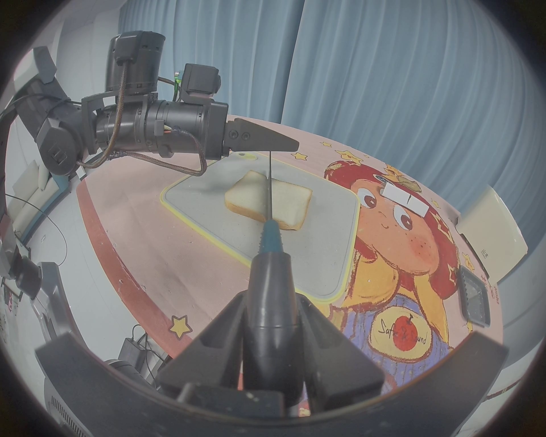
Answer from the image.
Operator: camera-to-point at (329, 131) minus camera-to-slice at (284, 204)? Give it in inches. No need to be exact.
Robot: The point at (329, 131) is farther by 27in.
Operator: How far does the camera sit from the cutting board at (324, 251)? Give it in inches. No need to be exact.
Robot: Approximately 6in.
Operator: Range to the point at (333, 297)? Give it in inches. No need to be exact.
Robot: Looks like 5in.
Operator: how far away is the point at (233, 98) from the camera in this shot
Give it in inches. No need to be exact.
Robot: I'd say 35in.
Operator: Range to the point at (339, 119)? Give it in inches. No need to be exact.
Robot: Depth: 30in.
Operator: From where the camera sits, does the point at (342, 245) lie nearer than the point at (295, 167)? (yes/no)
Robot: Yes.
